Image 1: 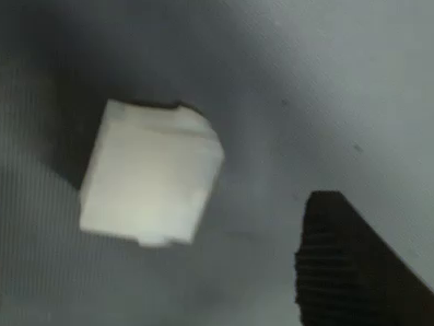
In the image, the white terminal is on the left.
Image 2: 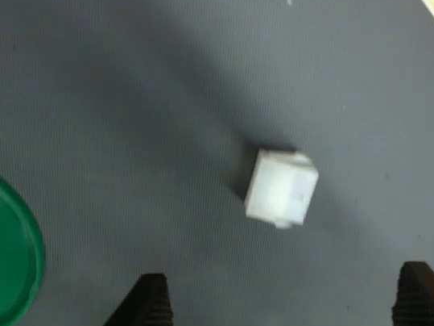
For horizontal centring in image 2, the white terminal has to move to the left.
